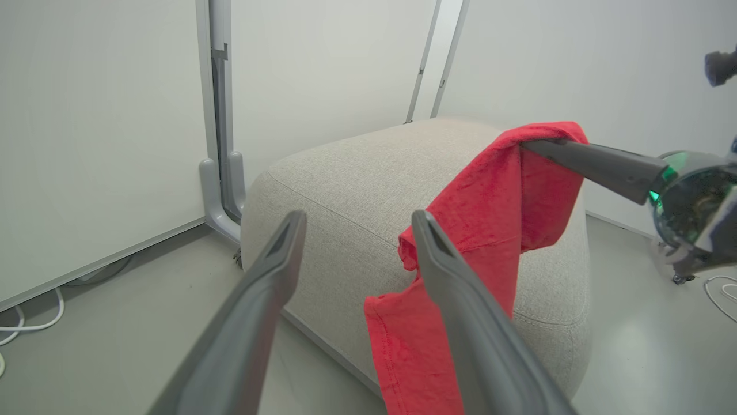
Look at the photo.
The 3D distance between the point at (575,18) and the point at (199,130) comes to 133.6 centimeters.
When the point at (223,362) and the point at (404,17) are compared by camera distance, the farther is the point at (404,17).
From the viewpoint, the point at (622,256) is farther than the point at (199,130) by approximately 43.9 centimeters.
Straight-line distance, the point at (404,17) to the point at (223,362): 131.8 centimeters.
